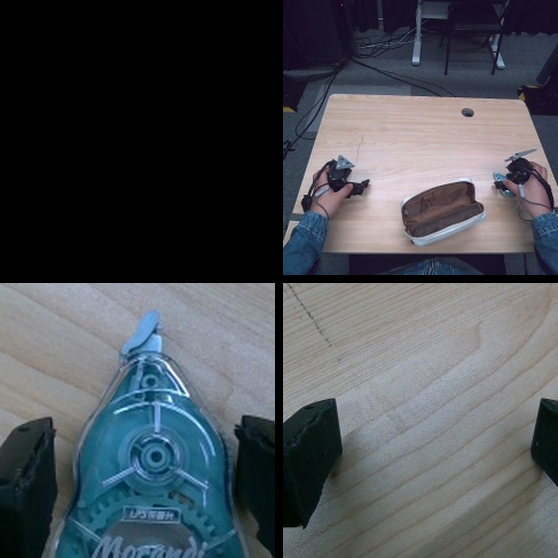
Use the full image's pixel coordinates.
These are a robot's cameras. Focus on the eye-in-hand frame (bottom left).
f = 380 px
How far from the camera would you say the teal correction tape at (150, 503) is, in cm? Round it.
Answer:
8 cm.
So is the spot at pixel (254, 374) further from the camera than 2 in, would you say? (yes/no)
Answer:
Yes.
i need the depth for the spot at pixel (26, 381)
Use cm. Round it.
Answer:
11 cm.
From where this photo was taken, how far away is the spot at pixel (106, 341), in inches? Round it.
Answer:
5 in.
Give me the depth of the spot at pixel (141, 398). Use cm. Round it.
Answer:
9 cm.
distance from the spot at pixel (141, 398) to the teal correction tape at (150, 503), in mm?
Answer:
23 mm.
